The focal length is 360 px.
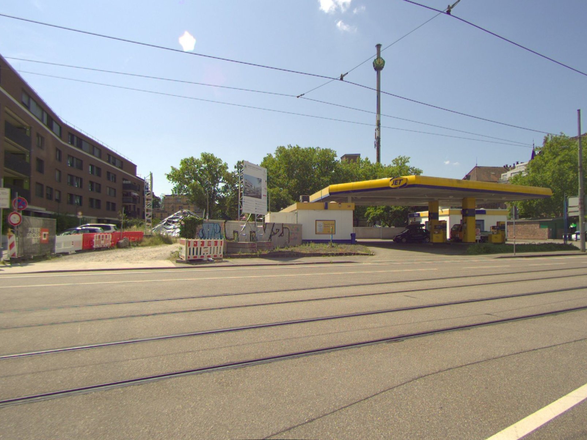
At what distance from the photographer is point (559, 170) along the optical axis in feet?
207

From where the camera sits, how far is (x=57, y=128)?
52.6m

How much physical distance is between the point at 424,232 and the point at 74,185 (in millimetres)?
53495

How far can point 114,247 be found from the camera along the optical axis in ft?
76.2

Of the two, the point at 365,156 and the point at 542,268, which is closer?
the point at 542,268

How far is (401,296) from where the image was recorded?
26.9ft

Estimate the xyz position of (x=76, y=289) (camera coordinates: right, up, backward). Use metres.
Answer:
(-5.26, -1.62, -8.52)

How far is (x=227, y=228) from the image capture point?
22.0m

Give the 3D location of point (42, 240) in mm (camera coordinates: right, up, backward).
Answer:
(-13258, -1032, -18472)

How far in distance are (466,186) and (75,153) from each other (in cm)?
5749

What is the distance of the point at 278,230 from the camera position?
2775 centimetres

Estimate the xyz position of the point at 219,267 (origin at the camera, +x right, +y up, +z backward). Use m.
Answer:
(-3.04, -1.86, -14.76)

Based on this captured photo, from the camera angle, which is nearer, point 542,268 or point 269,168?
point 542,268

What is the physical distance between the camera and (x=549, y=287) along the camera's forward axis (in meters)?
9.75

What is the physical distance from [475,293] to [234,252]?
44.1 feet

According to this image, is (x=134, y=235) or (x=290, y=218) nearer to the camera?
(x=134, y=235)

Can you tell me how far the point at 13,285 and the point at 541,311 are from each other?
12.1m

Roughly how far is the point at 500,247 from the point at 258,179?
19.9 m

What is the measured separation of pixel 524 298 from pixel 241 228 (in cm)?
1744

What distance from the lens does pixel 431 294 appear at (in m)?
8.42

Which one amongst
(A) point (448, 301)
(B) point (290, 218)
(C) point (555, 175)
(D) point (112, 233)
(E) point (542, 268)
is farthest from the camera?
(C) point (555, 175)

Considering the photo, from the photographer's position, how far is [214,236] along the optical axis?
21.0 metres

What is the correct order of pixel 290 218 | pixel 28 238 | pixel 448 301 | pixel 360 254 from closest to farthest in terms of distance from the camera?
pixel 448 301, pixel 28 238, pixel 360 254, pixel 290 218
